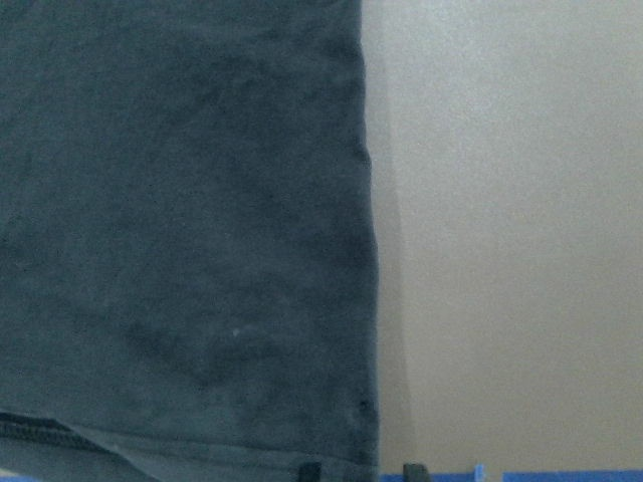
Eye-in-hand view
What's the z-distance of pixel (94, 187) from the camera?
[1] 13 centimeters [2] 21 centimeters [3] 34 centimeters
2
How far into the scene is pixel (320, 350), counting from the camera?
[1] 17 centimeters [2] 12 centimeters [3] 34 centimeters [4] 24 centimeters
1
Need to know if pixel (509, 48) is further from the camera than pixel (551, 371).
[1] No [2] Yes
2
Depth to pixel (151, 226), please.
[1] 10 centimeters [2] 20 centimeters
2
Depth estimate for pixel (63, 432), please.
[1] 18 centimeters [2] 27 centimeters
1
